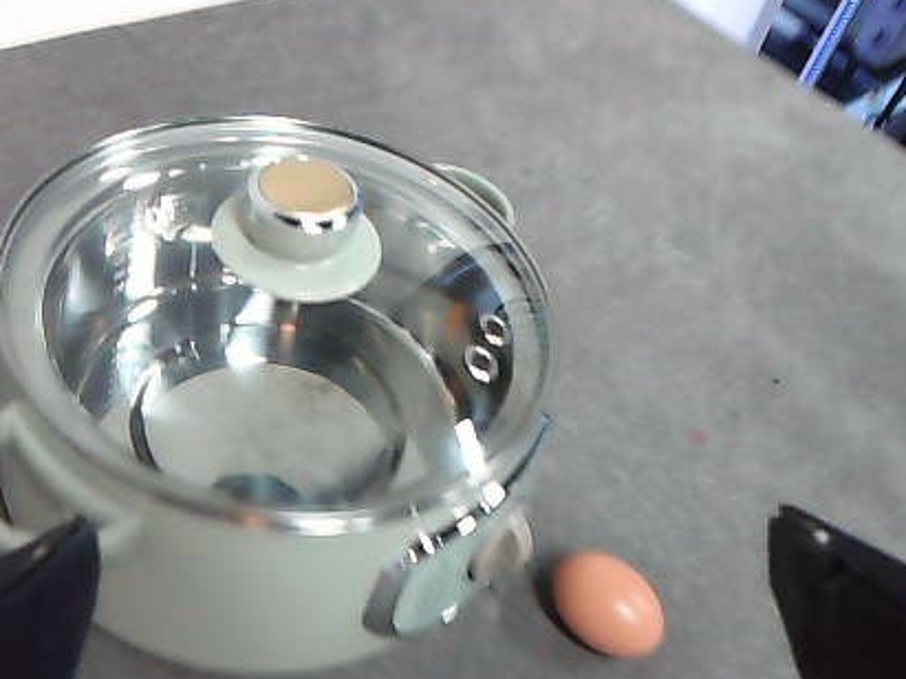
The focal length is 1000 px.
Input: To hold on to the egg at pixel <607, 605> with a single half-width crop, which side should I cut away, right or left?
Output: Left
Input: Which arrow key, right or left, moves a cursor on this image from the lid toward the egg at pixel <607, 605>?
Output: Right
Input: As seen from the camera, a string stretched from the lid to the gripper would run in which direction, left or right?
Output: Right
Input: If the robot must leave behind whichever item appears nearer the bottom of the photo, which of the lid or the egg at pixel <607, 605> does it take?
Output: The lid
